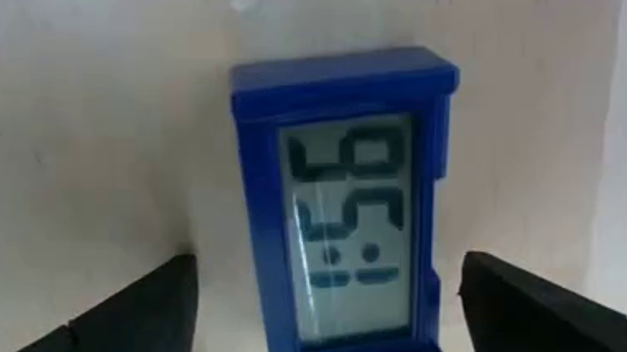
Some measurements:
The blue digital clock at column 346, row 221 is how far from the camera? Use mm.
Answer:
~98 mm.
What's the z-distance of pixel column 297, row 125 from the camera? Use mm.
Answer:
~88 mm.
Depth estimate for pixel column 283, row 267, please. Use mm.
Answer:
~97 mm.
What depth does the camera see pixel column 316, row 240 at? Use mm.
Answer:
~99 mm.
